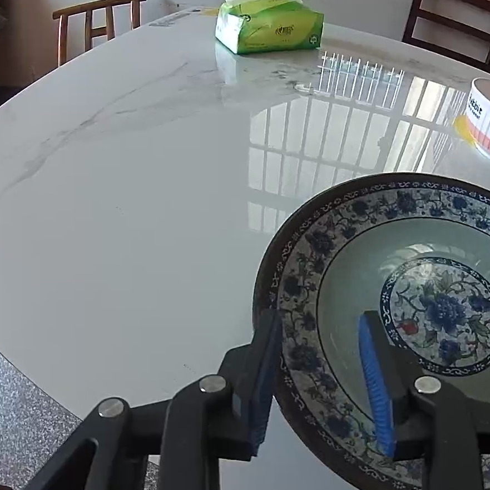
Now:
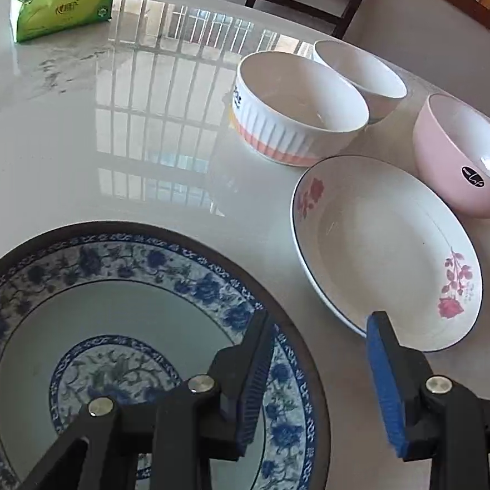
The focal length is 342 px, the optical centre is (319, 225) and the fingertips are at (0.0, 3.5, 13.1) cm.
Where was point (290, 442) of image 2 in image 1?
out of view
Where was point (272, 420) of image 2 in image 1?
out of view
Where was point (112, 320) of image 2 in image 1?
[431, 246]
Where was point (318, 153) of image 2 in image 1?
out of view
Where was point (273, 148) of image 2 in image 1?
out of view
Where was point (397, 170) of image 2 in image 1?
out of view
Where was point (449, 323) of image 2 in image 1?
out of view
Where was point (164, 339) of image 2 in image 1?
[473, 261]
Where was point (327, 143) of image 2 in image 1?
out of view
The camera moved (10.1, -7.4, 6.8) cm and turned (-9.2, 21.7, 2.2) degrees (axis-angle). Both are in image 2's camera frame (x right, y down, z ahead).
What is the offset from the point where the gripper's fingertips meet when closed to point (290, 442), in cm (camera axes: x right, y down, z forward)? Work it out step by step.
Same point in image 1: out of view, so can't triangulate
Depth by eye ≈ 14.9 cm
Right of the camera ≈ -1.5 cm
Down from the camera ≈ 11.0 cm
Offset = (right, down, depth) - fingertips = (-1.5, 11.0, 14.9) - (0.0, 3.5, 13.1) = (-1.5, 7.5, 1.8) cm
Between the fingers? no
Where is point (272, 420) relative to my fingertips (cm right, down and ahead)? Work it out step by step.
Same point in image 1: out of view, so can't triangulate
Depth by eye ≈ 15.8 cm
Right of the camera ≈ -2.5 cm
Down from the camera ≈ 10.2 cm
Offset = (right, down, depth) - fingertips = (-2.5, 10.2, 15.8) - (0.0, 3.5, 13.1) = (-2.5, 6.7, 2.7) cm
Between the fingers? no
